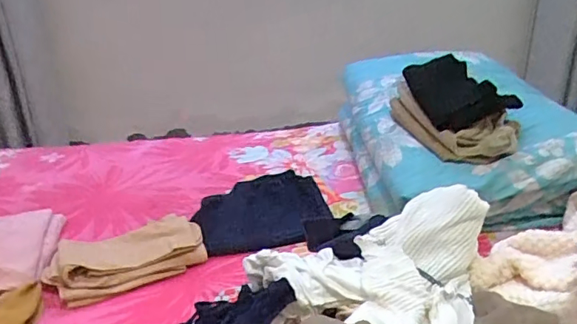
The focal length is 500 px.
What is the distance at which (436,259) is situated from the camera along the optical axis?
73.3 centimetres

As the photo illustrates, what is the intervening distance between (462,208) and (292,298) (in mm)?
284

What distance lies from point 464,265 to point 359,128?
0.526 meters

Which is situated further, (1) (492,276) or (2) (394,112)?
(2) (394,112)

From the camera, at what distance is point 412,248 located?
0.741 metres

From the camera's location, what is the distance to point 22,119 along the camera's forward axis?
196.7cm

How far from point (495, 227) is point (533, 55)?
3.741 ft

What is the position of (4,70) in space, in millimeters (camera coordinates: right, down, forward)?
(-996, -320, 1768)

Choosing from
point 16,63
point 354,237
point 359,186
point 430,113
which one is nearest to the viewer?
point 354,237

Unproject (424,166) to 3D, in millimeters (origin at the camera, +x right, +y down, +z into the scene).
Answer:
(263, 9, 972)

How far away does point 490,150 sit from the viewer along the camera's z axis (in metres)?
0.962

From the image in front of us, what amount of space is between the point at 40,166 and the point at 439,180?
95.4cm

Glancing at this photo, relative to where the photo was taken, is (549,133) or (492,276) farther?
(549,133)

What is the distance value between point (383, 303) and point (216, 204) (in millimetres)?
485

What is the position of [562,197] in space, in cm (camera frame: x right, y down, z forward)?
(51.8, 6.8, 95.4)

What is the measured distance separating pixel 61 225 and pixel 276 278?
51.1 cm

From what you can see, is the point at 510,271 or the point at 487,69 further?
the point at 487,69

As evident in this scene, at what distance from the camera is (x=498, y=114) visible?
1004 mm

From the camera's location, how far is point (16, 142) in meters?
1.895

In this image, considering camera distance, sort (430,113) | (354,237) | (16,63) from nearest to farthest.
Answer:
1. (354,237)
2. (430,113)
3. (16,63)

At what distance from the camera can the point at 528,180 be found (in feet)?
3.041

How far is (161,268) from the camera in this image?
2.955 ft

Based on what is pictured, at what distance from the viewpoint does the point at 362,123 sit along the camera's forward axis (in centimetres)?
118.9
